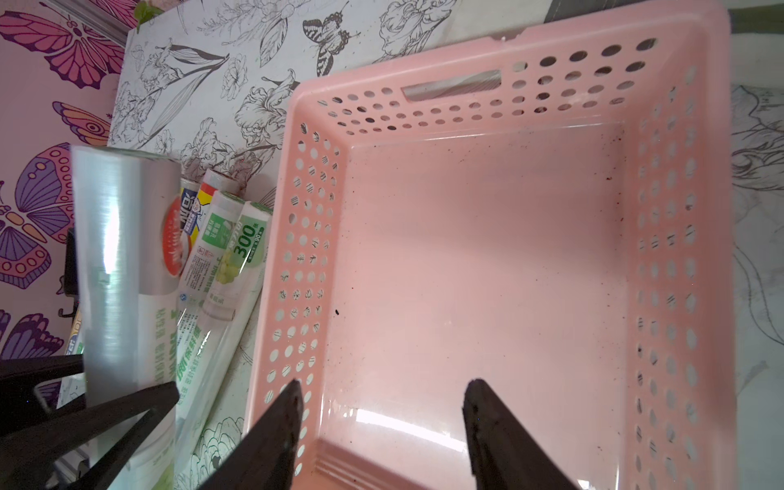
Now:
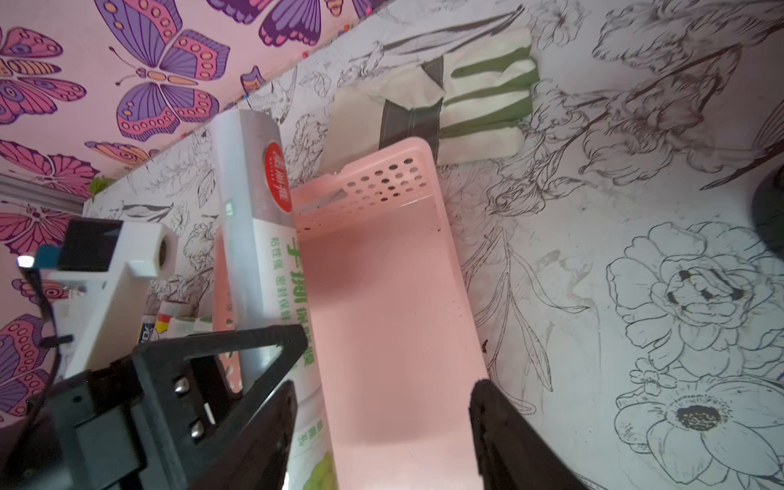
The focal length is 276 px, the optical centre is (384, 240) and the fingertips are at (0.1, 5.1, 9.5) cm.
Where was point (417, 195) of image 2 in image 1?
[592, 118]
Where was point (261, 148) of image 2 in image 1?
out of view
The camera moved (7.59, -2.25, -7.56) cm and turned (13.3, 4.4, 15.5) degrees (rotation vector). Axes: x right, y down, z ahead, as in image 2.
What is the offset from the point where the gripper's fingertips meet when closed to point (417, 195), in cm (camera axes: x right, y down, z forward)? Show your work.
Match in image 1: (592, 118)
Lens distortion: small
With the camera's turn undone = (592, 118) rotated by (-13.3, -4.4, -15.5) degrees = (519, 151)
Disparity in x = 519 - 417 = 102 px
Pixels from centre = 519 - 384 = 135 px
Depth = (focal length · move right - pixels from centre · move ahead) / disparity = (276 · 7.59 - 135 · (-7.56)) / 102 = (2094.84 - (-1020.6)) / 102 = 3115.44 / 102 = 30.5 cm
Right of the camera ≈ 3.7 cm
Down from the camera ≈ -4.6 cm
From the fingertips = (right, down, depth) - fingertips = (3.7, -4.6, 30.5) - (0.1, 5.1, 9.5) = (3.6, -9.7, 21.0) cm
Would the fingertips close on that exact spot? no
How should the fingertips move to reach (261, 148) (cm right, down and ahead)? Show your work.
Match in image 1: out of view, so can't triangulate
Depth by eye ≈ 18.5 cm
Right of the camera ≈ -8.2 cm
Down from the camera ≈ -5.7 cm
From the fingertips = (right, down, depth) - fingertips = (-8.2, -5.7, 18.5) - (0.1, 5.1, 9.5) = (-8.3, -10.8, 9.0) cm
Would the fingertips close on that exact spot? no
